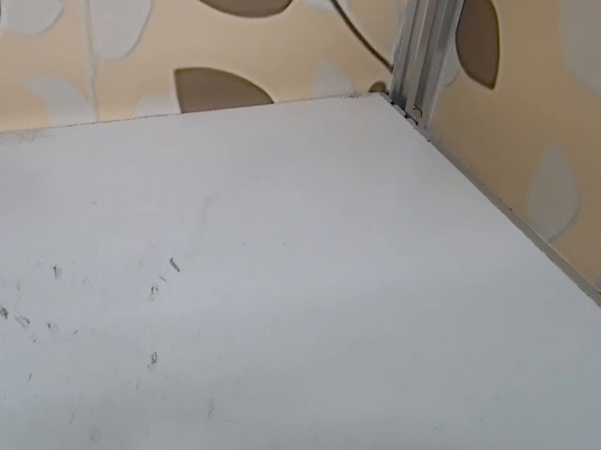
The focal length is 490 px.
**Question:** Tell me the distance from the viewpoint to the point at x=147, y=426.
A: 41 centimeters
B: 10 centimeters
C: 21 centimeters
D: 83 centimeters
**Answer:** C: 21 centimeters

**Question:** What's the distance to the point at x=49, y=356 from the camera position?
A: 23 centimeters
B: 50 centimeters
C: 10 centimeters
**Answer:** A: 23 centimeters

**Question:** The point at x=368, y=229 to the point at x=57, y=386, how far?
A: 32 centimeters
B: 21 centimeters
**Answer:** B: 21 centimeters

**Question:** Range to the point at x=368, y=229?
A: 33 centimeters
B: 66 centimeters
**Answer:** A: 33 centimeters

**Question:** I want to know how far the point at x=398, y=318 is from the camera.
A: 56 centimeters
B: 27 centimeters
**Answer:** B: 27 centimeters

